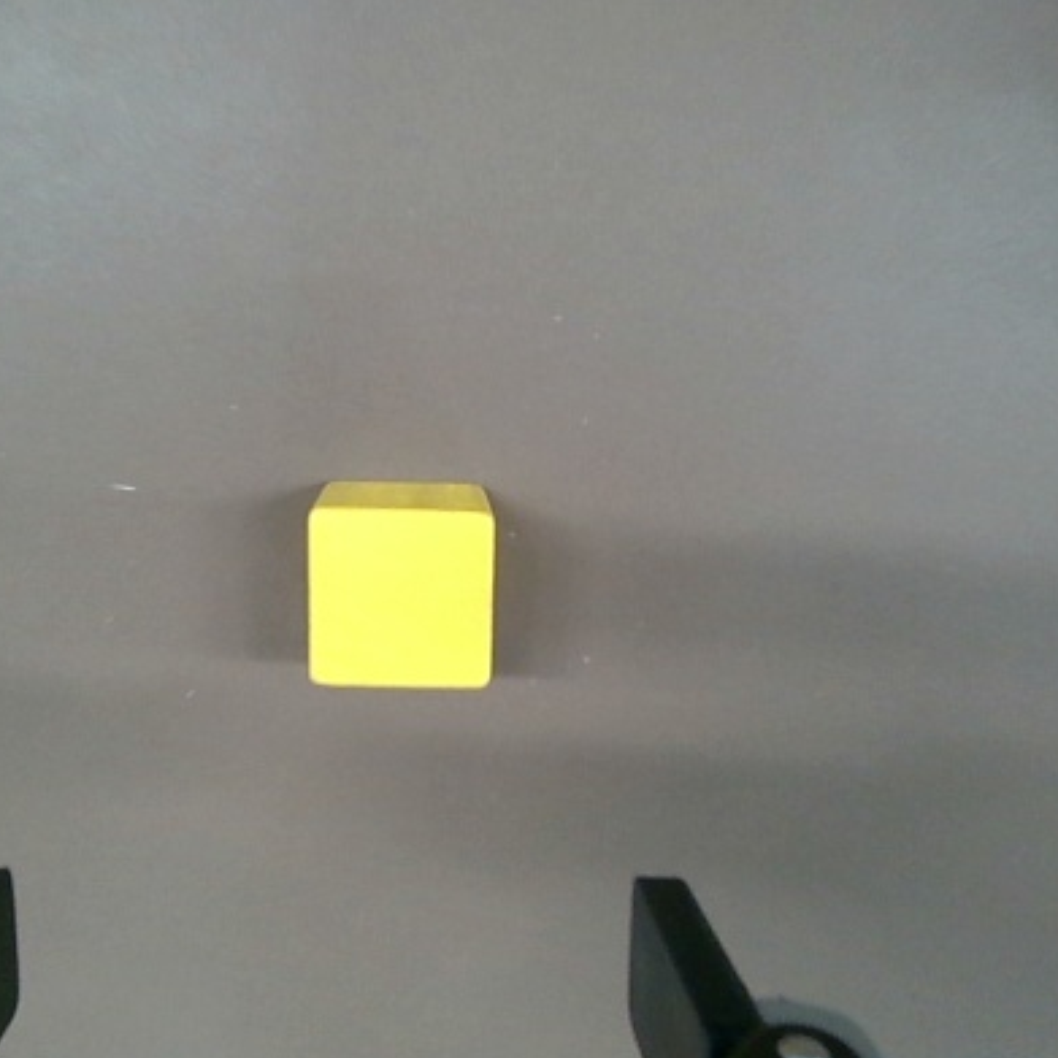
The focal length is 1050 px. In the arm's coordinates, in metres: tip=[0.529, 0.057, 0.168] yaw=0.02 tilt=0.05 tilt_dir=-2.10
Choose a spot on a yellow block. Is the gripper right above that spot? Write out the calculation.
Yellow block: at (404, 550)
Where the gripper would land: (369, 668)
Error right in the image ≈ 0.010 m
Error up in the image ≈ 0.033 m
Image right, in the arm's axes = (cos(yaw), sin(yaw)) = (cos(0.02), sin(0.02)) = (1.000, 0.020)
Image up, in the arm's axes = (-sin(yaw), cos(yaw)) = (-0.020, 1.000)
Move = error right × image right + error up × image up = 0.010 × (1.000, 0.020) + 0.033 × (-0.020, 1.000) = (0.009, 0.033) m
Target = tip + move = (0.529, 0.057) + (0.009, 0.033) = (0.538, 0.090) m
Length of the move = √(0.009² + 0.033²) = 0.034 m
Lined up (within 0.02 m)? 0.034 ≥ 0.02, so no
